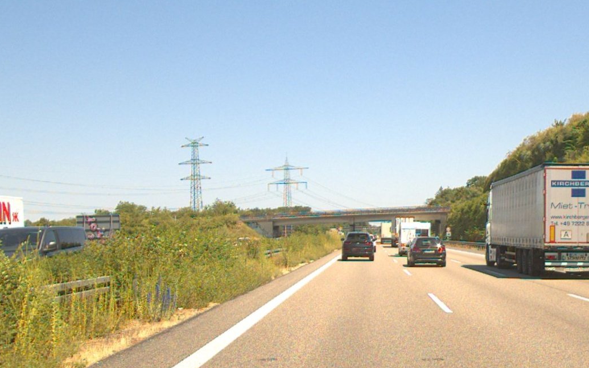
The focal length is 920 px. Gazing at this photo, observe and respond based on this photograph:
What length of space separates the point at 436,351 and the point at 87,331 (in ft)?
18.0

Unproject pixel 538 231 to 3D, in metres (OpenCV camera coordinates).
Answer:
(9.15, 1.69, 33.89)

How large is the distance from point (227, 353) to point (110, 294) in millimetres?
4445

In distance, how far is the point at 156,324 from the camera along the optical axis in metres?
16.0

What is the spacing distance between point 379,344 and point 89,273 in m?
5.26

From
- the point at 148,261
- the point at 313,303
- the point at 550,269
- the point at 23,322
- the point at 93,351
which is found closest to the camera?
the point at 23,322

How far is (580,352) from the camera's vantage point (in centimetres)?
1187

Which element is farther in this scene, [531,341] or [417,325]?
[417,325]

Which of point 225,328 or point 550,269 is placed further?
point 550,269

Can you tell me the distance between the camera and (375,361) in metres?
11.2

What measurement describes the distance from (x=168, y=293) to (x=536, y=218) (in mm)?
19992

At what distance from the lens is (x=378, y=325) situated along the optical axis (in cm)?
1598

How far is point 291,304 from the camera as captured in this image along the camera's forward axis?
20698mm

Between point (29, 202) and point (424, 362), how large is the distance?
126 feet

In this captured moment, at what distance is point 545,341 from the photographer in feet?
43.5

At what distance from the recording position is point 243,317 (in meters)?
17.2

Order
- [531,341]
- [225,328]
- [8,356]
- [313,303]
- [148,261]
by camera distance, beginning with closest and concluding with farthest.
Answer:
[8,356] → [531,341] → [225,328] → [148,261] → [313,303]

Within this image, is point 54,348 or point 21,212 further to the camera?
point 21,212

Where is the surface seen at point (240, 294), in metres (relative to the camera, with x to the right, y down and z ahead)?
(-1.36, 2.67, 23.47)

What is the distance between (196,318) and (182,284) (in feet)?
9.71

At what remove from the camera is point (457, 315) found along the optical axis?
17.7 m

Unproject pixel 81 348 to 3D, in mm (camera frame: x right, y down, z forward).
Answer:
(-2634, 1953, 11645)

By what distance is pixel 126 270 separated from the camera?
17.8 meters
